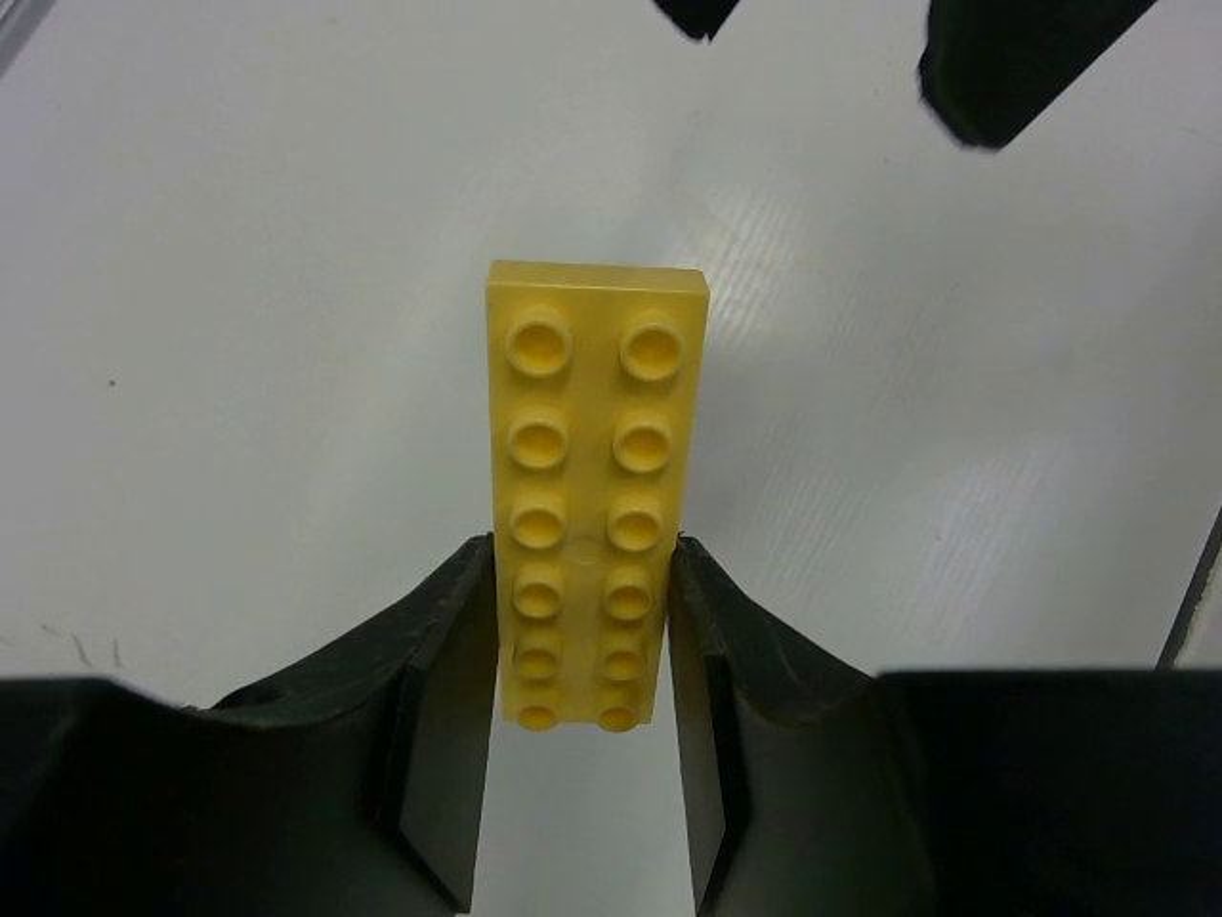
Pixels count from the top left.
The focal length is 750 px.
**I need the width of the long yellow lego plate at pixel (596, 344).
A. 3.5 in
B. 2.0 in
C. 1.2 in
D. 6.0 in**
C

